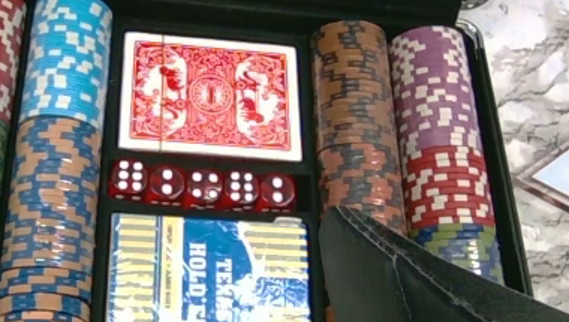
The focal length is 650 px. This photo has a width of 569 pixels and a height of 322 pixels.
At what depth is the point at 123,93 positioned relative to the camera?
311 millimetres

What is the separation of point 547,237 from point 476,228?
0.285 feet

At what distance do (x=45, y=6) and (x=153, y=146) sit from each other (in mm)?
85

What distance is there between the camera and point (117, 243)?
28.2cm

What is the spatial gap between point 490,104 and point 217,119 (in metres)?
0.143

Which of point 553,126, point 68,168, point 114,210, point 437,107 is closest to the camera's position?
point 68,168

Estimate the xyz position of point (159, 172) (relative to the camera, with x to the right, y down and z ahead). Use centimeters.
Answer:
(-5.9, 0.6, 29.9)

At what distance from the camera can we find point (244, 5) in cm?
33.0

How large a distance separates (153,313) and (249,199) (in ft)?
0.228

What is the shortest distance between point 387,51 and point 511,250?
0.113 m

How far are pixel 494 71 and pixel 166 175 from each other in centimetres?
22.0

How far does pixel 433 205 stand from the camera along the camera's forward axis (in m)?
0.319

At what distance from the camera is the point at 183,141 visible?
0.311 meters

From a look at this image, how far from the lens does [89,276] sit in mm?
265

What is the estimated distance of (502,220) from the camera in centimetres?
33.7

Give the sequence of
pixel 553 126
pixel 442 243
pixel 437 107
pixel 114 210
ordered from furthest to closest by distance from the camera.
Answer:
1. pixel 553 126
2. pixel 437 107
3. pixel 442 243
4. pixel 114 210

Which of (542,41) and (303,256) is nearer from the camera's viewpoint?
(303,256)

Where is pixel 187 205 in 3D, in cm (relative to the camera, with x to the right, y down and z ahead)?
(-4.6, 2.1, 30.1)

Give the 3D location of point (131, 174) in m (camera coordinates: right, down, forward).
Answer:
(-0.071, 0.006, 0.294)

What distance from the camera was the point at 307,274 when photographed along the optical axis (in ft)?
0.994

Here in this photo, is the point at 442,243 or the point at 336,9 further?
the point at 336,9

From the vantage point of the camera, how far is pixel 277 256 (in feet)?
0.987

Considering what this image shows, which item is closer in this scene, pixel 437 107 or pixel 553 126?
pixel 437 107
